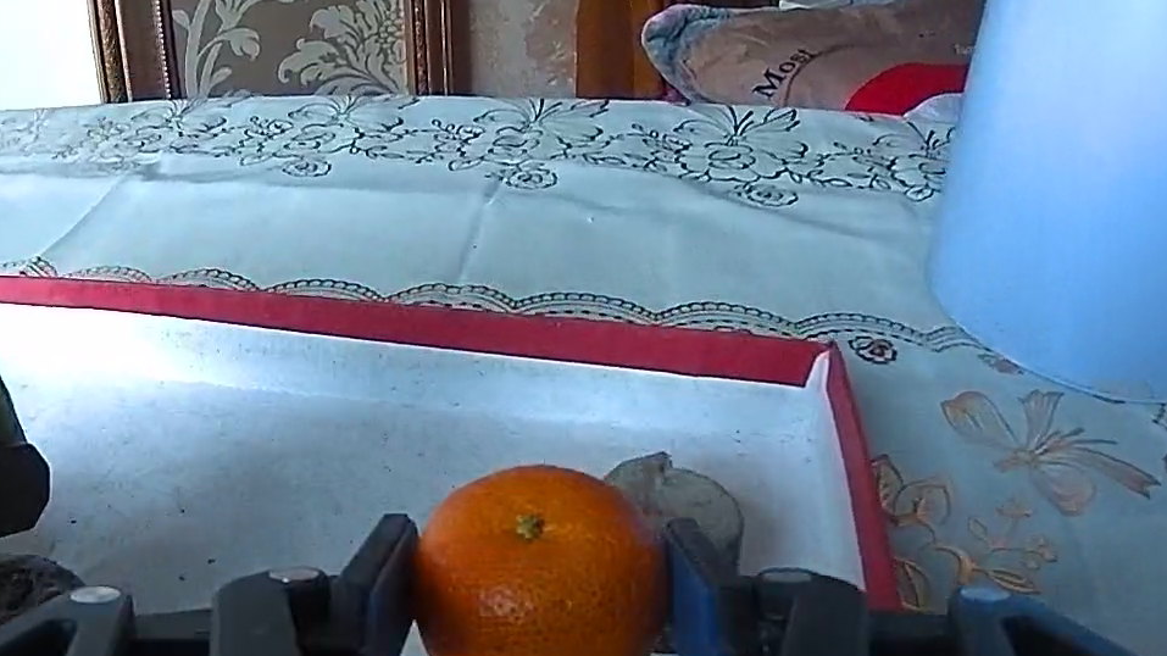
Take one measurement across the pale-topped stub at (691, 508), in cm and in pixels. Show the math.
True span ≈ 3.4 cm
Edges: (615, 466), (741, 536)
Apparent span = √((741 − 615)² + (536 − 466)²) = 144 px
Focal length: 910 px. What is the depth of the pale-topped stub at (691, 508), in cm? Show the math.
Depth = focal length × true span / apparent span = 910 × 3.4 / 144 = 21.5 cm
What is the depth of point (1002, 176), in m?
0.309
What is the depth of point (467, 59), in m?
1.140
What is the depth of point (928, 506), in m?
0.245
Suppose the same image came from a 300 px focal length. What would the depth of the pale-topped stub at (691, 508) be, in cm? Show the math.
Depth = focal length × true span / apparent span = 300 × 3.4 / 144 = 7.1 cm
